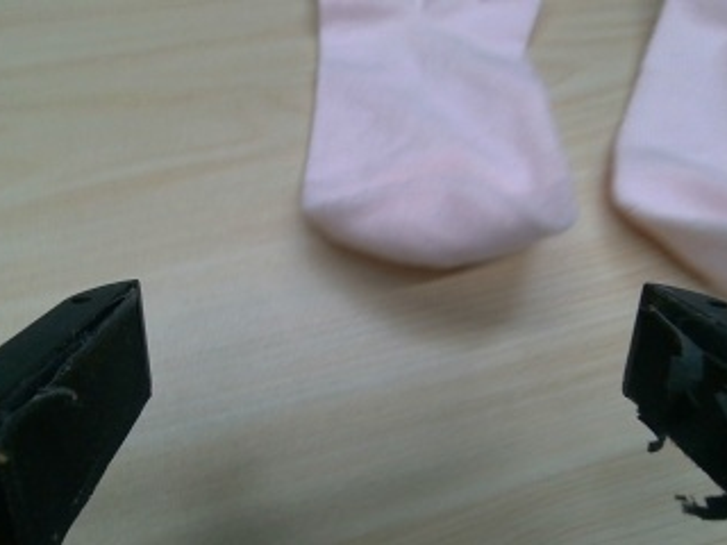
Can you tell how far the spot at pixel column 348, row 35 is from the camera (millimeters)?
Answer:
196 millimeters.
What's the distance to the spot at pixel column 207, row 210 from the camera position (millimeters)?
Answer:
152 millimeters.
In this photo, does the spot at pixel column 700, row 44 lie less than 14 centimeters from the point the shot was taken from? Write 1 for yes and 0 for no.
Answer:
0
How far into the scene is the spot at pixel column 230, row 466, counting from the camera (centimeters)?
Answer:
11.6 centimeters.
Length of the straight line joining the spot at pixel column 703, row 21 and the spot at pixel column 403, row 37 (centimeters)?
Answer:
12.8 centimeters.
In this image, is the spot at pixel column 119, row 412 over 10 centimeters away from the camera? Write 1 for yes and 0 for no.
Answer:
0
